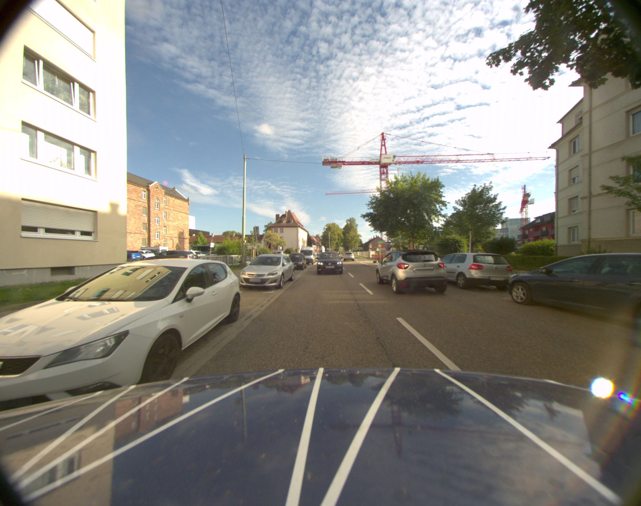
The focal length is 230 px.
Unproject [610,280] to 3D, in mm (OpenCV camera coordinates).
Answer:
(5531, 485, 4309)

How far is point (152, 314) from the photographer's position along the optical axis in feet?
9.21

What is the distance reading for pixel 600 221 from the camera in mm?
15098

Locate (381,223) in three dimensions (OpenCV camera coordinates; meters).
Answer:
(6.97, -3.71, 26.32)

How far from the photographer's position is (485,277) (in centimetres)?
821

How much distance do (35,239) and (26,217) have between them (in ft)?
2.71

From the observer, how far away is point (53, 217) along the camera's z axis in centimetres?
897

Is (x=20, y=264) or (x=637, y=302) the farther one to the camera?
(x=20, y=264)

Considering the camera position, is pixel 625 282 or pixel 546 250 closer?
pixel 625 282

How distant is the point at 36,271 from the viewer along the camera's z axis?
8.40 meters

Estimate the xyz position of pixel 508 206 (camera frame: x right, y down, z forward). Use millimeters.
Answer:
(12432, -3287, 15025)

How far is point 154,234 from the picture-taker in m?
56.0

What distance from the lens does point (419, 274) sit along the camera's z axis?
6463mm

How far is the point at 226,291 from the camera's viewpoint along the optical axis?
466cm

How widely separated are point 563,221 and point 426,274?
2952cm

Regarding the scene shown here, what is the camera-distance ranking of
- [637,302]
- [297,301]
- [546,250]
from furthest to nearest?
[546,250] > [297,301] > [637,302]

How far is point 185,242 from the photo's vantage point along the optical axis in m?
67.5

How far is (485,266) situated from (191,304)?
937cm

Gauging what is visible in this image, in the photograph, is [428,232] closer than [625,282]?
No

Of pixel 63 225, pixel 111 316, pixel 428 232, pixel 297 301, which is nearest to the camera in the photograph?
pixel 111 316

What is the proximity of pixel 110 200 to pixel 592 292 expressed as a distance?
17.5m

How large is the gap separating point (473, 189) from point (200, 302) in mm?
18197

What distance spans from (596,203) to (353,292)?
19.3 metres
